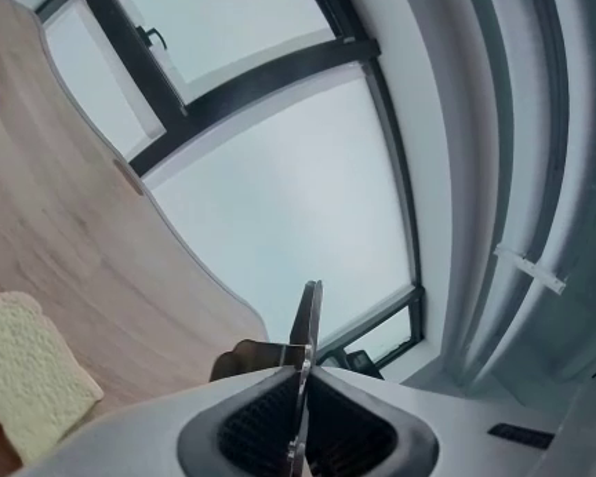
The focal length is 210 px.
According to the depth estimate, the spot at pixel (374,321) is 59.1 in from the camera.
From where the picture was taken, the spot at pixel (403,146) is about 39.9 in away.
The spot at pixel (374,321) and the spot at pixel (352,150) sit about 49.2 in from each other.
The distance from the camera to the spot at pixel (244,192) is 37.1 in.
